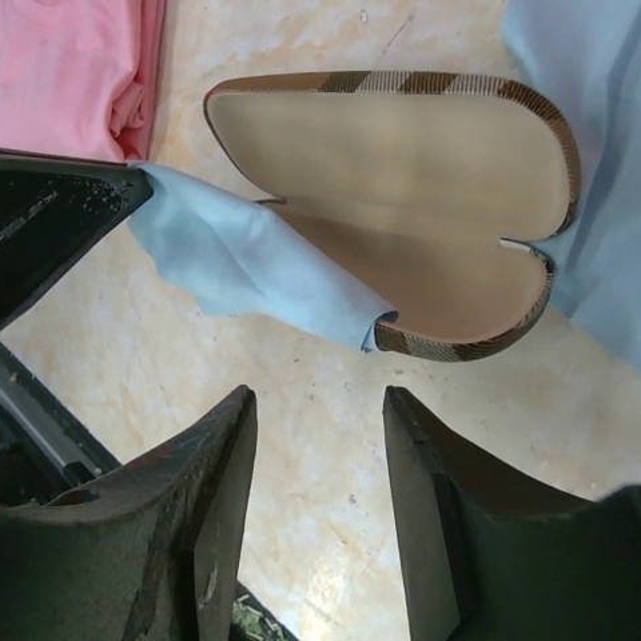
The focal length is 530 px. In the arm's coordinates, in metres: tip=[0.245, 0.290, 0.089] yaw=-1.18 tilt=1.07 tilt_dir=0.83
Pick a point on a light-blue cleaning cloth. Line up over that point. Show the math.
Light-blue cleaning cloth: at (217, 243)
Spot straight below the gripper: (444, 383)
Error right in the image ≈ -0.070 m
Error up in the image ≈ 0.055 m
Image right, in the arm's axes = (cos(yaw), sin(yaw)) = (cos(-1.18), sin(-1.18)) = (0.381, -0.925)
Image up, in the arm's axes = (-sin(yaw), cos(yaw)) = (0.925, 0.381)
Move = error right × image right + error up × image up = -0.070 × (0.381, -0.925) + 0.055 × (0.925, 0.381) = (0.024, 0.086) m
Goal = tip + move = (0.245, 0.290) + (0.024, 0.086) = (0.269, 0.376) m
Length of the move = √(0.024² + 0.086²) = 0.089 m
Lined up before the move (within 0.02 m)? 0.089 ≥ 0.02, so no
